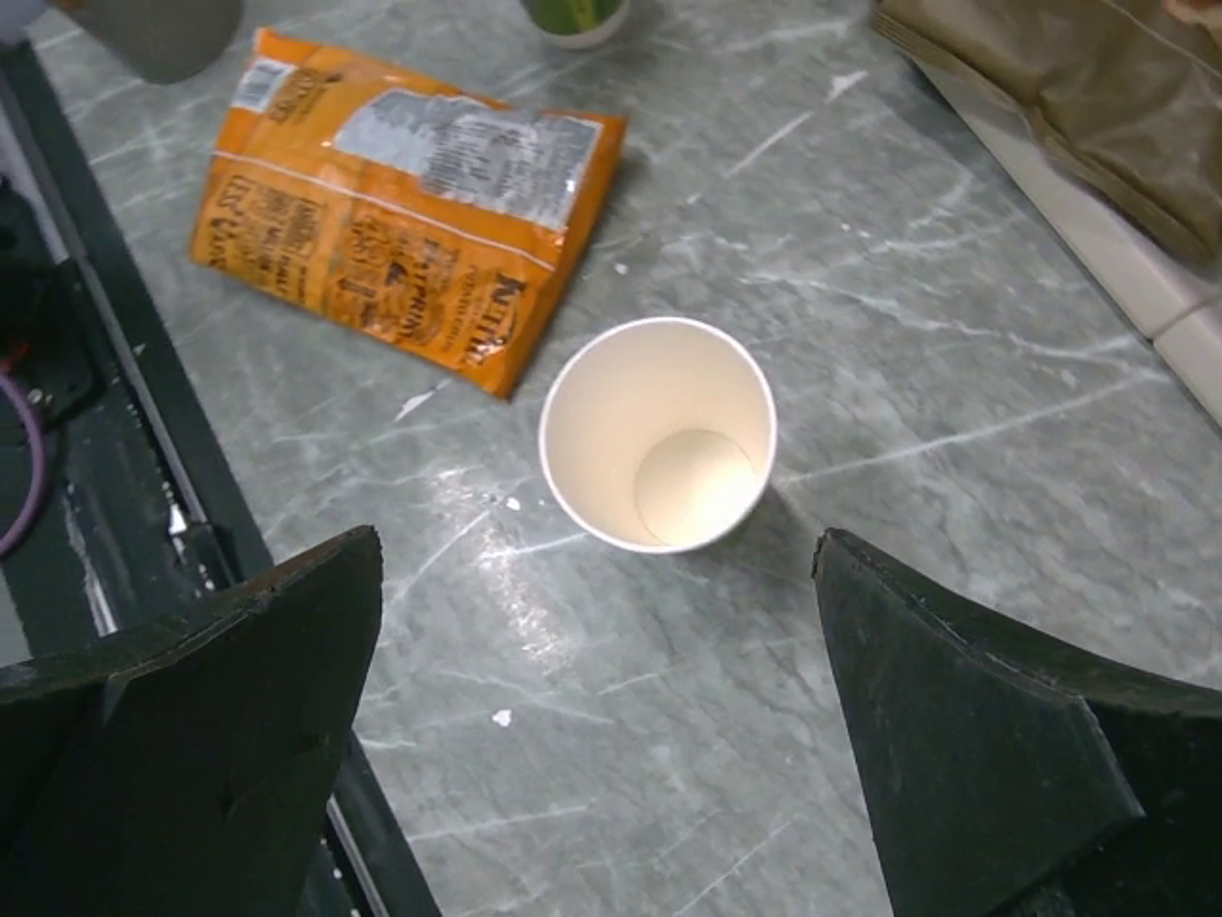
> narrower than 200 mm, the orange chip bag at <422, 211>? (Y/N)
Y.
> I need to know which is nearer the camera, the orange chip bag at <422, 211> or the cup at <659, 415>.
cup
